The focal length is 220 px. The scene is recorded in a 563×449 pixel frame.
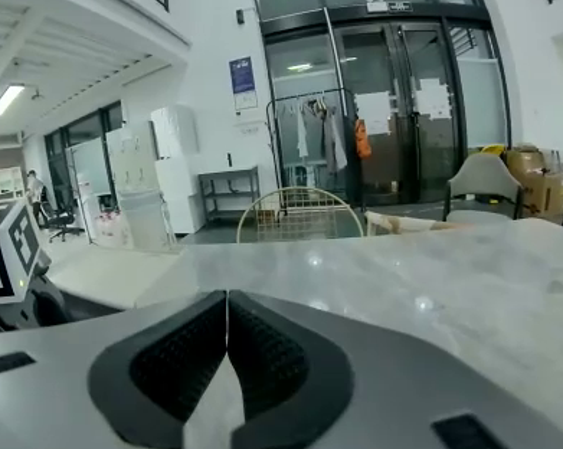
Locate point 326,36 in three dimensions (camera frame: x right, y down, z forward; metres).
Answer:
(0.713, -2.385, 2.253)

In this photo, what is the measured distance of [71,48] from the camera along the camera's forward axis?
1258mm

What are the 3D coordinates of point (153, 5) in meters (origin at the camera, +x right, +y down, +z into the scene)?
(-1.237, -2.308, 1.314)

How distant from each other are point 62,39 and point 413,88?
14.146 ft

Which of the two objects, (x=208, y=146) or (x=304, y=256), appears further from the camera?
(x=208, y=146)

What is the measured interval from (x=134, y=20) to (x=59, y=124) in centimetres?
364.1

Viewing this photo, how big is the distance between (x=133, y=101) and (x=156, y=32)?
4.420ft

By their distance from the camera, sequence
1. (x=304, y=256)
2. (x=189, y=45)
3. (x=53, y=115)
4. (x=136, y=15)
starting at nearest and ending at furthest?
1. (x=304, y=256)
2. (x=136, y=15)
3. (x=189, y=45)
4. (x=53, y=115)

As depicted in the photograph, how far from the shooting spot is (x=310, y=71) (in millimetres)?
2446

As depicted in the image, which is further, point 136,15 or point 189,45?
point 189,45

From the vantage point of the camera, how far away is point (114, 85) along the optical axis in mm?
2351

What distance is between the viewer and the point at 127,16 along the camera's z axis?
3.644 ft

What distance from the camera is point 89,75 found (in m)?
2.02

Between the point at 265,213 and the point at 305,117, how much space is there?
1.37 meters

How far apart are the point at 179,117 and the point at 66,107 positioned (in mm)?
3031

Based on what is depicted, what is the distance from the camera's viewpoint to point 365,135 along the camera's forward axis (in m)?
2.32

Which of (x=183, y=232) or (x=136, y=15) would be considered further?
(x=183, y=232)

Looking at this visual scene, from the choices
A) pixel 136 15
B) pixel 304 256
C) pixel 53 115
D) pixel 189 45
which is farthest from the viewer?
pixel 53 115

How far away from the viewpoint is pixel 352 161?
9.155 feet

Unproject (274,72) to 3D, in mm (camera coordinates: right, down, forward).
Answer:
(-17, -1998, 2482)

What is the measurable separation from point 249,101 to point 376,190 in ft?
6.67

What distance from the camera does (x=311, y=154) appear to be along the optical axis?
2817mm

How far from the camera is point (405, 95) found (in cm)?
242.1
